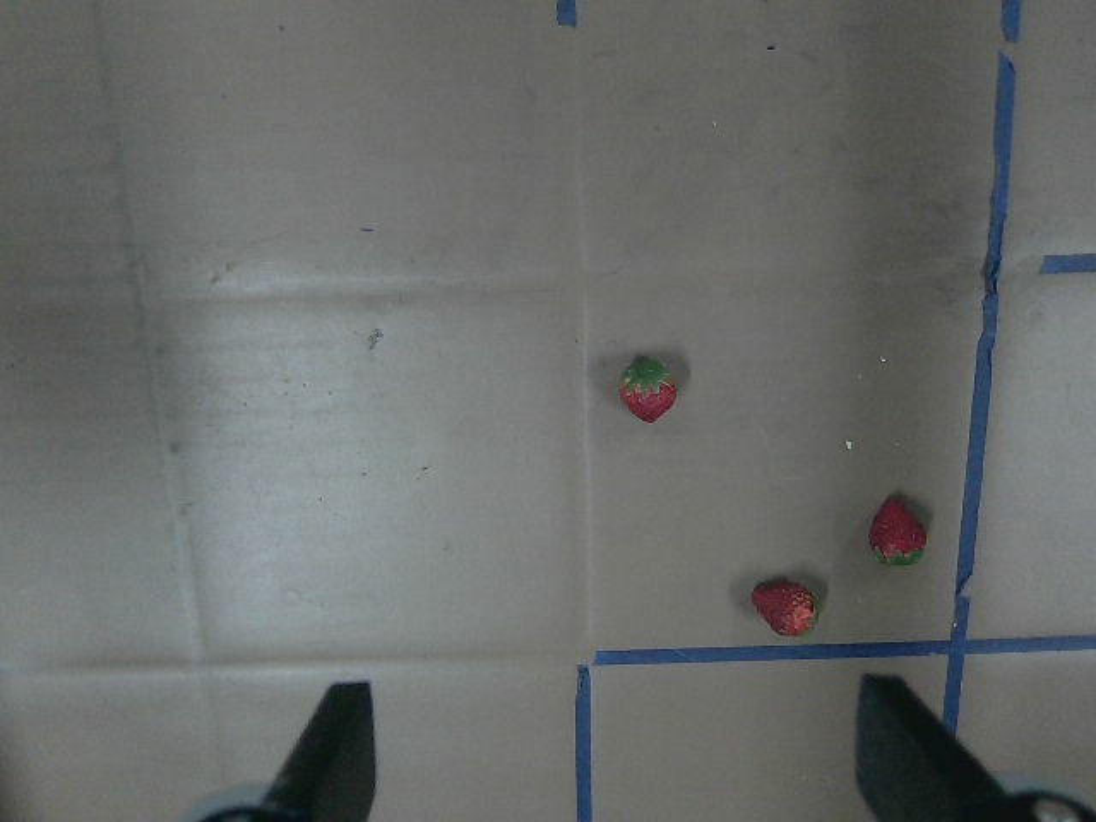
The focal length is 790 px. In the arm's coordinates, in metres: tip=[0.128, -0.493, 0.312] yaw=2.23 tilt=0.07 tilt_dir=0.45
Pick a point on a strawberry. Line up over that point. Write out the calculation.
Strawberry: pixel (648, 393)
Going straight down, the gripper lands at: (581, 422)
Offset right in the picture: about 0.037 m
Offset up in the picture: about 0.021 m
Picture right, in the arm's axes = (cos(yaw), sin(yaw)) = (cos(2.23), sin(2.23)) = (-0.612, 0.790)
Picture up, in the arm's axes = (-sin(yaw), cos(yaw)) = (-0.790, -0.612)
Move = offset right * picture right + offset up * picture up = 0.037 * (-0.612, 0.790) + 0.021 * (-0.790, -0.612) = (-0.039, 0.016) m
New position = tip + move = (0.128, -0.493) + (-0.039, 0.016) = (0.089, -0.477) m
Length of the move = sqrt((-0.039)^2 + 0.016^2) = 0.042 m
Already lined up (within 0.02 m)? 0.042 >= 0.02, so no
